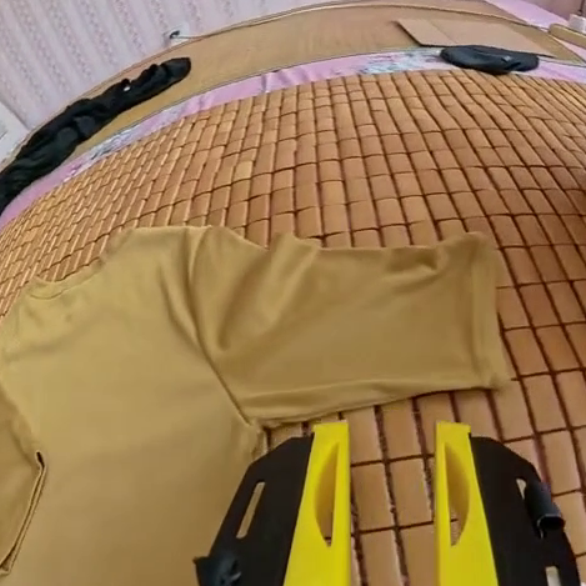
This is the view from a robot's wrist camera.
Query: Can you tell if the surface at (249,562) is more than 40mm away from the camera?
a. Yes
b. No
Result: a.
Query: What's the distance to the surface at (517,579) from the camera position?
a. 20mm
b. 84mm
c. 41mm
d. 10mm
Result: c.
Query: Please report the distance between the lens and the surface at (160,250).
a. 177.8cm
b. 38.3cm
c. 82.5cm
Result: b.
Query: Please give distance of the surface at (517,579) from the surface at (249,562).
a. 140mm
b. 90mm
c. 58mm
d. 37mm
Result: c.
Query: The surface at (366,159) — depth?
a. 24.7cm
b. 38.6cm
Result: b.
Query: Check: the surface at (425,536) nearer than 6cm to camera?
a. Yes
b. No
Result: b.
